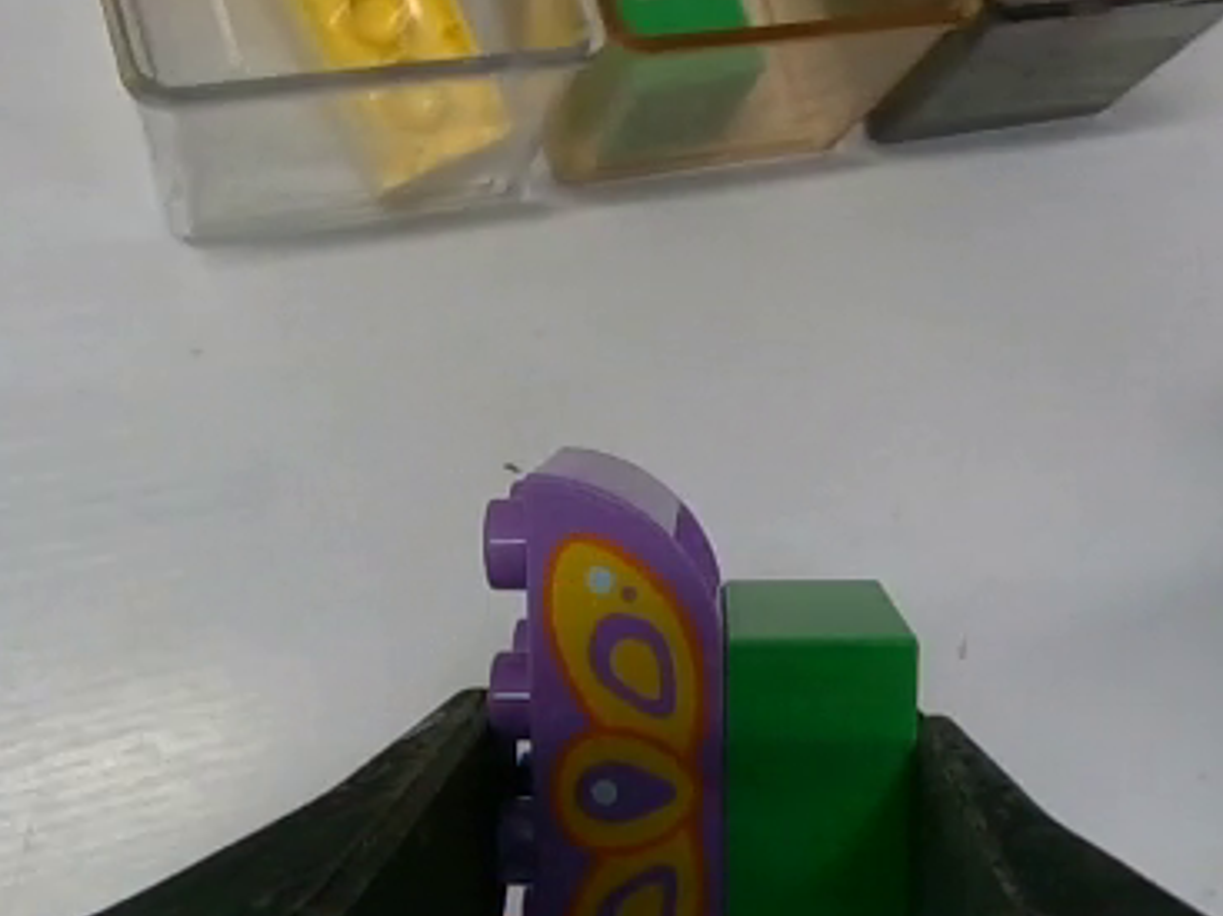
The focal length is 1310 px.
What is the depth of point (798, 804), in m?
0.132
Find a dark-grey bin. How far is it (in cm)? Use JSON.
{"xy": [1098, 71], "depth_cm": 31.1}
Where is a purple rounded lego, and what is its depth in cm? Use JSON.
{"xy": [598, 797], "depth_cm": 12.9}
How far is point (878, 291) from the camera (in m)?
0.315
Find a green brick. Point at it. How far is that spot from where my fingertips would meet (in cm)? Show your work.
Where the fingertips would meet: at (703, 738), depth ≈ 14.9 cm
Green brick: at (818, 754), depth ≈ 13.1 cm
Forward = object depth - fingertip depth = 13.1 - 14.9 = -1.8 cm
Right of the fingertips ≈ 1.2 cm
Down from the fingertips ≈ 0.0 cm
Total distance = √(forward² + right² + down²) = √((-1.8)² + 1.2² + 0.0²) = 2.2 cm
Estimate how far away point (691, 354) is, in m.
0.296
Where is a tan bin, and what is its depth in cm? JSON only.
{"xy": [784, 81], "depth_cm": 26.4}
